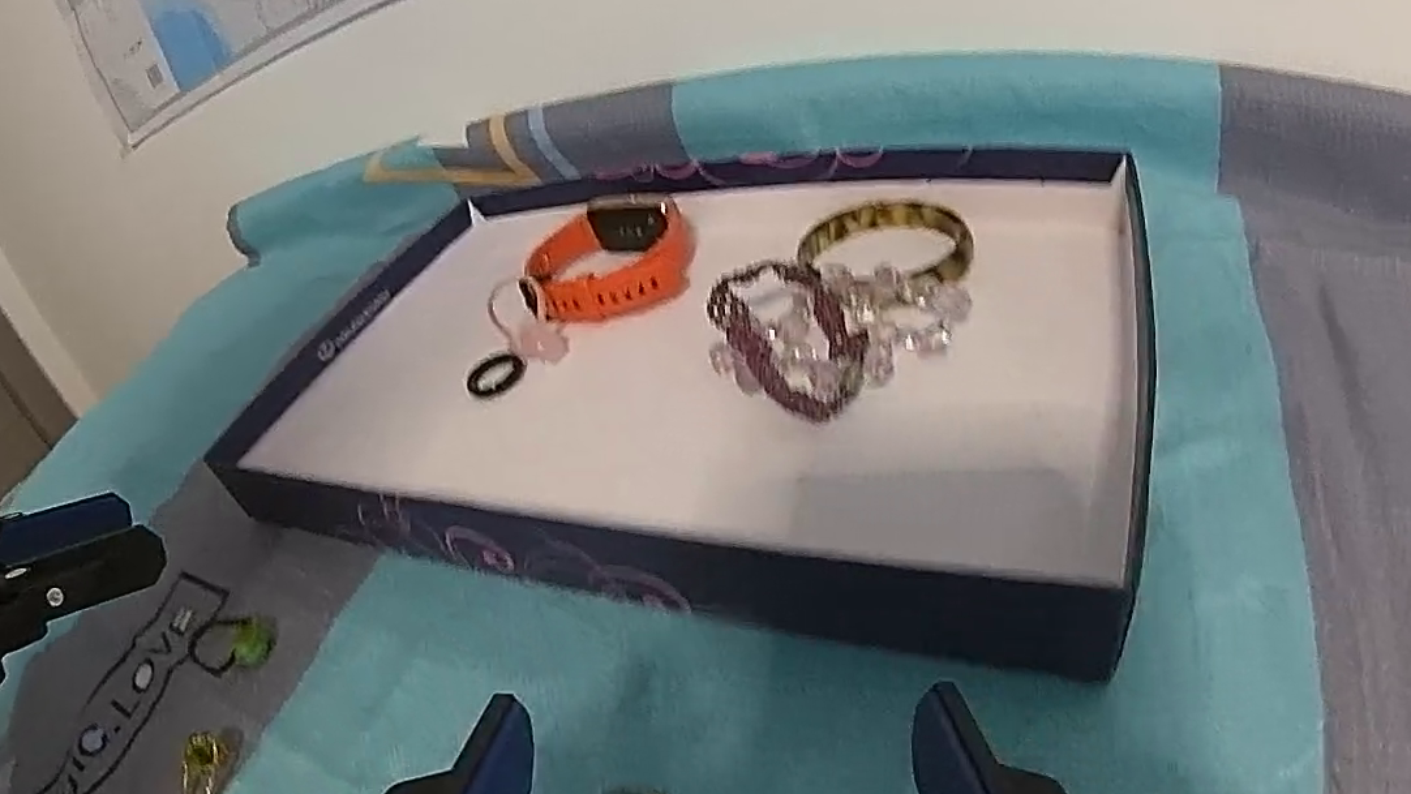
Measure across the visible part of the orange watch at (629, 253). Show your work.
Physical size: about 6.5 cm
Edges: (526, 280), (693, 238)
Size in pixels = sqrt((693 - 526)^2 + (280 - 238)^2) = 172 px
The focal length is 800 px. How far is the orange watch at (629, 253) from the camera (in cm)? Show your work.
Distance from the camera = focal length * physical size / size in pixels = 800 * 6.5 / 172 = 30.2 cm
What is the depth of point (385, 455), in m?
0.270
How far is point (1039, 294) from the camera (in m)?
0.232
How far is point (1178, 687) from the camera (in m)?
0.138
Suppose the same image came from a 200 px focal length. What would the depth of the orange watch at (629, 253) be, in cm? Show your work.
Distance from the camera = focal length * physical size / size in pixels = 200 * 6.5 / 172 = 7.6 cm
